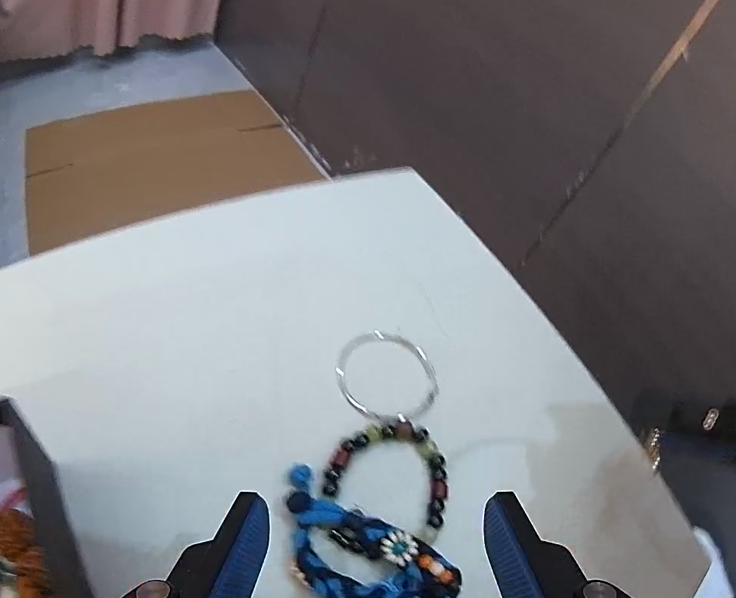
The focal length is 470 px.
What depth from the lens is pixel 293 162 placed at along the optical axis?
3.593 ft

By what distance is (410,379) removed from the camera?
239mm

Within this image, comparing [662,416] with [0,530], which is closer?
[0,530]

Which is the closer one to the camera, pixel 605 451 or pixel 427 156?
pixel 605 451

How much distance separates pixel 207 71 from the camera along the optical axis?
4.348ft

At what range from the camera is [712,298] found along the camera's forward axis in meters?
0.472

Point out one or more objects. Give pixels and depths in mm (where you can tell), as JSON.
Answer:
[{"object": "blue braided bracelet", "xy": [378, 581]}, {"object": "black jewelry box", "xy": [36, 460], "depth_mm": 127}, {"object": "dark bead bracelet", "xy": [438, 483]}, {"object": "thin silver hoop", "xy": [344, 376]}]

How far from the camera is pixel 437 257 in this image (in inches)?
12.02

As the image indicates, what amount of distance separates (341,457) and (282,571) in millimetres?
57

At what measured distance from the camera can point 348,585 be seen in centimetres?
15.6

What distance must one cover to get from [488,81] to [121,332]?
2.212 feet

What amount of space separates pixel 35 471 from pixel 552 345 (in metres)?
0.286

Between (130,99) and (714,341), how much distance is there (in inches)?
56.12

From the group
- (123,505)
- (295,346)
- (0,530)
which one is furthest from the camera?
(295,346)

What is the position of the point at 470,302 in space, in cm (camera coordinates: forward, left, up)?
(28.7, -6.4, -0.1)

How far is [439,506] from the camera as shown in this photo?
7.63 inches

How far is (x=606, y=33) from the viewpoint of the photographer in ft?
1.629

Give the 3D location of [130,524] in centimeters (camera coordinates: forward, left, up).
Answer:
(15.2, 9.5, -8.5)
